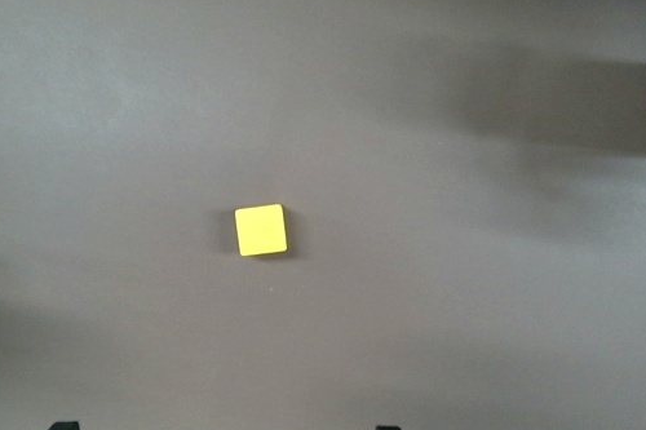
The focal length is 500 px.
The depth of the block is 533 mm.
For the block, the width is 53 mm.
